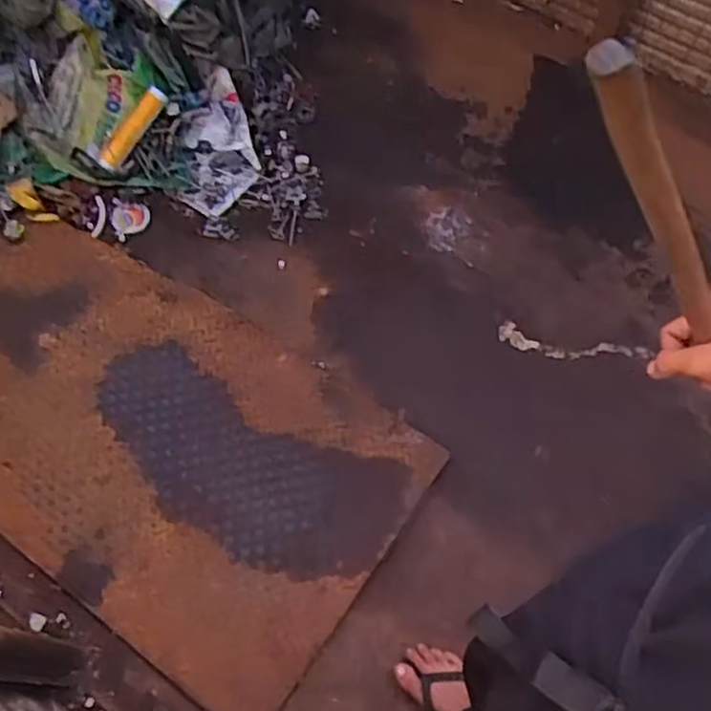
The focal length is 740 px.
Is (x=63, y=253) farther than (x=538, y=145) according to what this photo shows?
No

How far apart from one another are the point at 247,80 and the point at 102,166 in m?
0.352

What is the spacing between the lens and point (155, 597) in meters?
1.258

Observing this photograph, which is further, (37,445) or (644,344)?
(644,344)

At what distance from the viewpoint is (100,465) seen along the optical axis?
1318 mm

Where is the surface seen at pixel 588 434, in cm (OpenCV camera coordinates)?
(46.7, 15.8, 148.3)

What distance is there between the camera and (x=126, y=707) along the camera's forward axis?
1.170 m

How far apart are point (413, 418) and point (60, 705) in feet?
2.505

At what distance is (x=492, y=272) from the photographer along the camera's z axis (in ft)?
5.281

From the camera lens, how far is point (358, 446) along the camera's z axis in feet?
4.557

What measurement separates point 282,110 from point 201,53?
0.222 meters

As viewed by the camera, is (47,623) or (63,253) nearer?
(47,623)

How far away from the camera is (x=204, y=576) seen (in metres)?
1.280

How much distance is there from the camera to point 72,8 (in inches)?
51.56

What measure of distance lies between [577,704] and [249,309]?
1.154m

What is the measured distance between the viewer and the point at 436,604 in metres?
1.316

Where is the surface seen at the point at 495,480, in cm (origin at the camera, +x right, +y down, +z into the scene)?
(27.2, 24.2, 143.4)

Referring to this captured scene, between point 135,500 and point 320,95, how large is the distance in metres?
0.953

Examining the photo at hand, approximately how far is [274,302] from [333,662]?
26.97 inches

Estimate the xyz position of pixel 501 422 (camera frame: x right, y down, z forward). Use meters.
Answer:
(0.293, 0.136, 1.487)

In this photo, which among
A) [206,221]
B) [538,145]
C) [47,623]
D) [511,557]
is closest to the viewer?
[47,623]

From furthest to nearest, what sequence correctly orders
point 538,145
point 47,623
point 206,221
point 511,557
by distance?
point 538,145 → point 206,221 → point 511,557 → point 47,623

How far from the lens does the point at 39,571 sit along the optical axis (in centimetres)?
124.9
